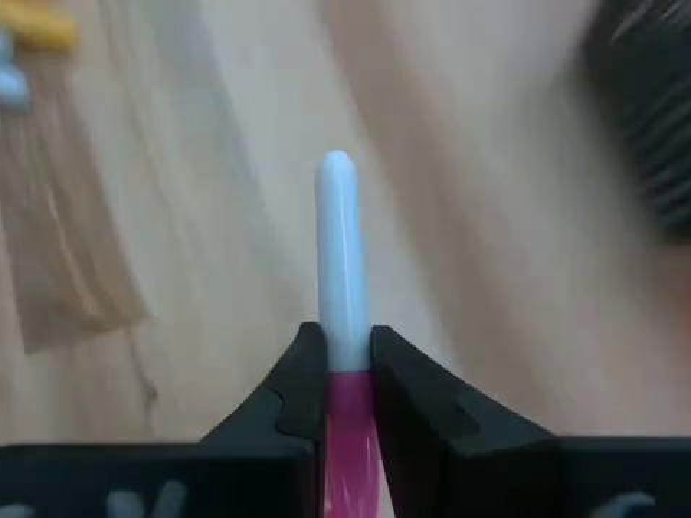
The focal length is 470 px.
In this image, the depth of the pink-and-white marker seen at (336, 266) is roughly 4in.
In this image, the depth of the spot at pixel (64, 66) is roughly 7in.
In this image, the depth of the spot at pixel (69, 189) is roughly 6in.
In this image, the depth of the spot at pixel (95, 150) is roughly 6in.
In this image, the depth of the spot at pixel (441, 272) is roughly 7in.
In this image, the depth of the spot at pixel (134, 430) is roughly 5in.
